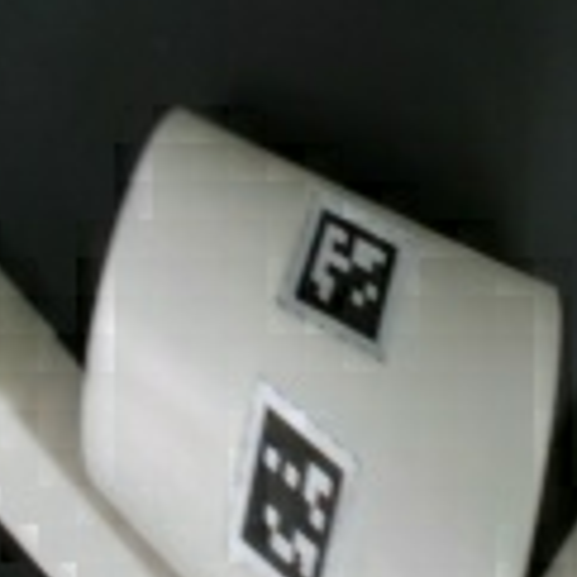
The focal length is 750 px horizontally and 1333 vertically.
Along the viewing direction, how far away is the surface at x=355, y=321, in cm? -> 16.7 cm
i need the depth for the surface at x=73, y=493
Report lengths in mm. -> 225 mm
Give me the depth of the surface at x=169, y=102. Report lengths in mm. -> 229 mm
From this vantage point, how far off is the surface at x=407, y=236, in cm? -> 17.8 cm
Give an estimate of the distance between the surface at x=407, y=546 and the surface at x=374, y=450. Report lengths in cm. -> 1.3 cm
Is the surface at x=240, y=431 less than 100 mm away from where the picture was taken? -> no
